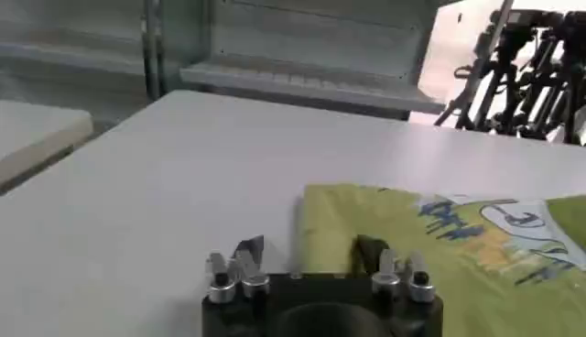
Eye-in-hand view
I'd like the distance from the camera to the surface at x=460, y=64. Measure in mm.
1337 millimeters
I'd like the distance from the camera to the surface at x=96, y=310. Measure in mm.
164 millimeters
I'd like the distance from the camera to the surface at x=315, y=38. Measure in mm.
1271 millimeters
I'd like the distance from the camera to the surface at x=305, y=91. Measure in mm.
1006 millimeters
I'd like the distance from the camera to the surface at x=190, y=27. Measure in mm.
1077 millimeters
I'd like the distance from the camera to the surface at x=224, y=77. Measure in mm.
993 millimeters
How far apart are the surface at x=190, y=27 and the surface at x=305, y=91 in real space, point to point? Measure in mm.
483 millimeters
